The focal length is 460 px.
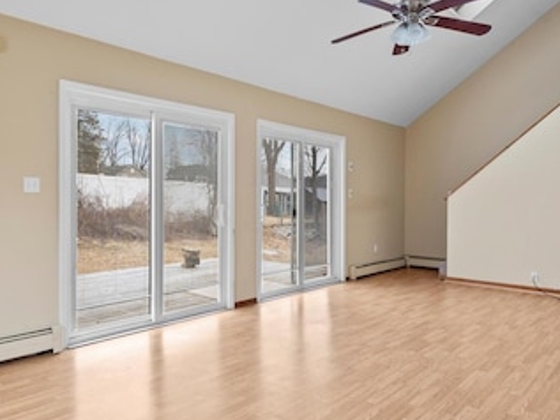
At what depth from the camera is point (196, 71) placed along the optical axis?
474 centimetres

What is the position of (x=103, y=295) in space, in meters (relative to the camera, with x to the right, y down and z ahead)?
(-1.65, 0.79, 4.08)

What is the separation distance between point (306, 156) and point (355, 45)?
1615 millimetres

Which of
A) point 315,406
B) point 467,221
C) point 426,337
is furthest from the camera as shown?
point 467,221

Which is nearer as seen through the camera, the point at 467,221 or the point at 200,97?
the point at 200,97

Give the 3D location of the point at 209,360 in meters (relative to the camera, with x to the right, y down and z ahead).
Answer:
(-0.57, 1.17, 3.56)

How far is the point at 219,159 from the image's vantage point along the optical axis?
512 centimetres

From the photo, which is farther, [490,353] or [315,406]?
[490,353]

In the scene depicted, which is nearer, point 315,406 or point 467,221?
point 315,406

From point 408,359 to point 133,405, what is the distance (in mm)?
2115

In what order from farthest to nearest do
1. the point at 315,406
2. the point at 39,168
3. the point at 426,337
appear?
the point at 426,337, the point at 39,168, the point at 315,406

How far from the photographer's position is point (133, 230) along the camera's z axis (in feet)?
13.9

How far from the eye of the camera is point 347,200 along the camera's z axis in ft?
23.5

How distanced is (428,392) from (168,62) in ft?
11.8

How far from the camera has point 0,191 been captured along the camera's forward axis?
3227mm

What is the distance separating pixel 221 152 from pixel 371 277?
3654mm

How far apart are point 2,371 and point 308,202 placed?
4.38 metres

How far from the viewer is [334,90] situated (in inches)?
252

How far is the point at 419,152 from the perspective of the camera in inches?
342

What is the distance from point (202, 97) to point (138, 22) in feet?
3.78

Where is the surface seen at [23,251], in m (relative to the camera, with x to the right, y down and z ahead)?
(-2.02, 0.32, 3.38)

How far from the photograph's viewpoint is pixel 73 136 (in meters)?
3.72

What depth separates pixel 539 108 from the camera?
764 cm
